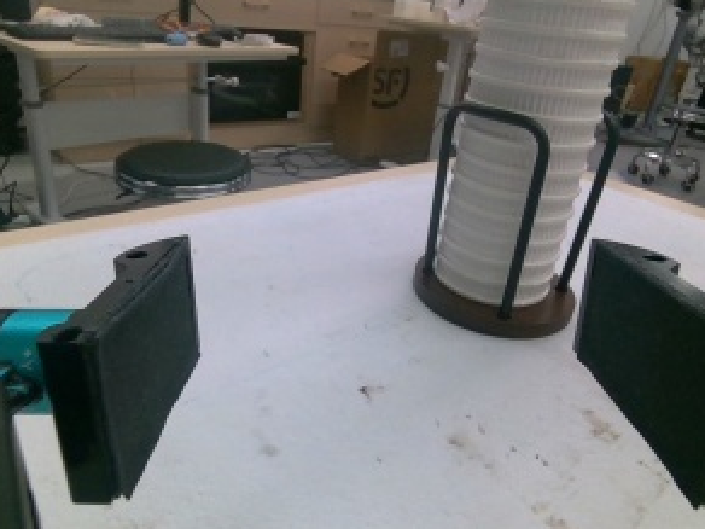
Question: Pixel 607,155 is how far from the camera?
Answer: around 12.4 inches

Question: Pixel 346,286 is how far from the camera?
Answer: around 14.0 inches

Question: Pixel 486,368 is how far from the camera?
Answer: around 11.4 inches

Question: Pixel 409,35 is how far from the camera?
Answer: around 97.9 inches

